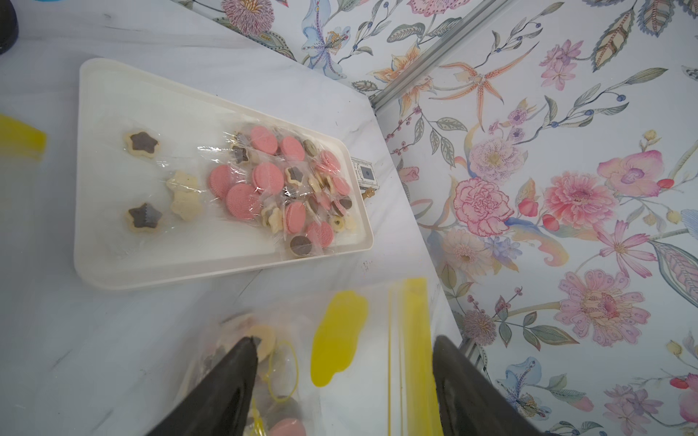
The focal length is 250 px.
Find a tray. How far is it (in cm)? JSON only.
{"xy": [113, 271], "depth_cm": 21.1}
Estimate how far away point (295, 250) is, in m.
0.34
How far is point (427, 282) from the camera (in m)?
0.61
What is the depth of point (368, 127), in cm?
69.2
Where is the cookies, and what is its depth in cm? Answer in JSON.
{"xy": [264, 189], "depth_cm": 31.6}
